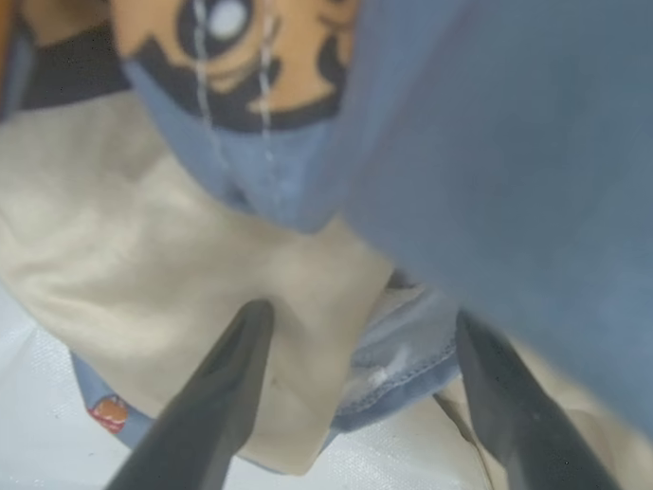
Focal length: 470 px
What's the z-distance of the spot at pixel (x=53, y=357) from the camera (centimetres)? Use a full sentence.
From where the picture was taken, the spot at pixel (x=53, y=357) is about 22.3 centimetres away.

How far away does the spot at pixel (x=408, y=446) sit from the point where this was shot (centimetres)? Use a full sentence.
The spot at pixel (x=408, y=446) appears at a camera distance of 21.3 centimetres.

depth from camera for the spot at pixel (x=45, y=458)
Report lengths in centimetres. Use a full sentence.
From the look of it, the spot at pixel (x=45, y=458) is 23.2 centimetres from the camera.

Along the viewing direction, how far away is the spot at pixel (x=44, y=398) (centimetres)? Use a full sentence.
In camera coordinates, the spot at pixel (x=44, y=398) has a depth of 22.7 centimetres.

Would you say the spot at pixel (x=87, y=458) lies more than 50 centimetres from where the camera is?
no

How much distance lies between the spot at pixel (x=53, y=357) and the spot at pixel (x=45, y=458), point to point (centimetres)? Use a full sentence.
From the spot at pixel (x=53, y=357) to the spot at pixel (x=45, y=458) it is 5.3 centimetres.

